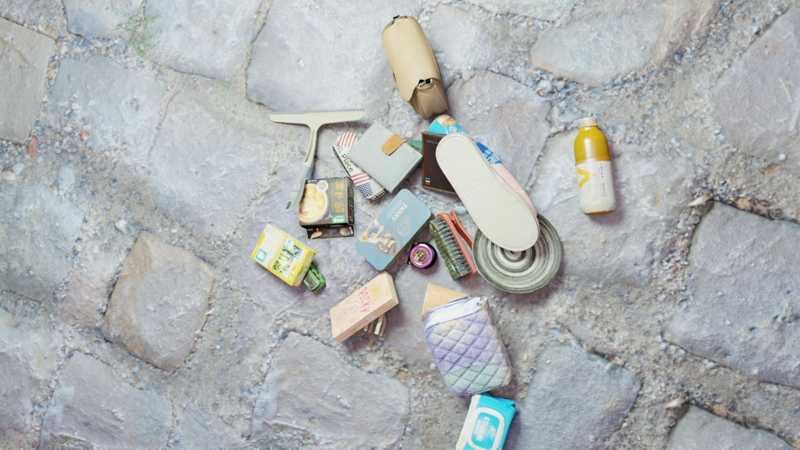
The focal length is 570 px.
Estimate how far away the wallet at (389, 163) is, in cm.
119.8
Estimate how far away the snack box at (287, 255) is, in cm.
125.4
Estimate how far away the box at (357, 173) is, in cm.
124.6
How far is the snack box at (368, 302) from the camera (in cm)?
119.5
